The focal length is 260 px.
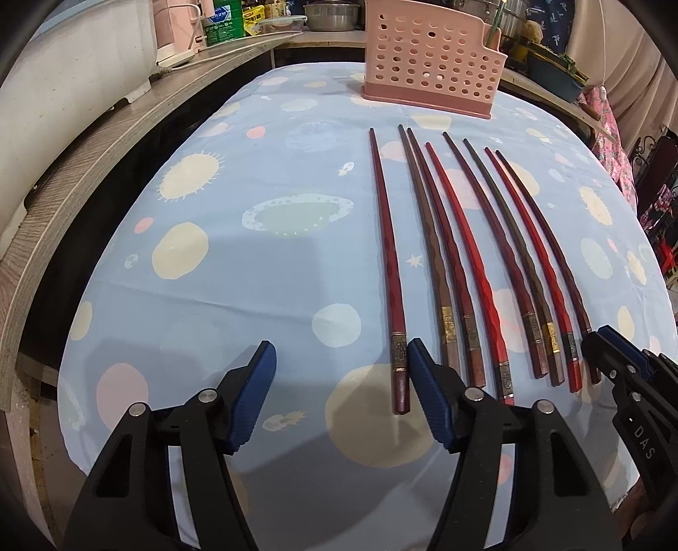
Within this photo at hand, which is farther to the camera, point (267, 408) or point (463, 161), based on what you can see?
point (463, 161)

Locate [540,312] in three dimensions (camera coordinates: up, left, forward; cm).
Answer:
(-2.4, -12.8, 13.0)

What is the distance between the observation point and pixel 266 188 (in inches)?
7.26

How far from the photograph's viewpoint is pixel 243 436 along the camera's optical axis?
0.069 meters

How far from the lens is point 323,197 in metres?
0.178

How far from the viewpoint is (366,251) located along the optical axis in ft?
0.507

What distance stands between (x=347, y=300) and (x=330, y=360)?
1.31 inches

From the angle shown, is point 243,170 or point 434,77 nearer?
point 243,170

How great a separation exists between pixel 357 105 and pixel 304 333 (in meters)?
0.271

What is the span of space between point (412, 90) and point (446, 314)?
28.7cm

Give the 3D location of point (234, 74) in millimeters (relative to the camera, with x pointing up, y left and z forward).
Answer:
(333, 176, 311)

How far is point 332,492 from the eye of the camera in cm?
8.8

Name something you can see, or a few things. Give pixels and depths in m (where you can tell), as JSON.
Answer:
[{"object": "pink perforated utensil holder", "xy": [428, 63], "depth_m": 0.225}, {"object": "wooden ledge", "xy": [85, 178]}, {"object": "white appliance", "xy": [71, 71]}]

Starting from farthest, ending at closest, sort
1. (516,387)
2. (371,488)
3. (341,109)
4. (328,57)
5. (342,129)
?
1. (328,57)
2. (341,109)
3. (342,129)
4. (516,387)
5. (371,488)

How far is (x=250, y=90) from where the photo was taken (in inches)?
12.23

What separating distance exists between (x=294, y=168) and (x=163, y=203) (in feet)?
0.390

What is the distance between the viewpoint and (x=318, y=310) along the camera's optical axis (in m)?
0.135

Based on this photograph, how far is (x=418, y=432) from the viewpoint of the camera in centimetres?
10.3
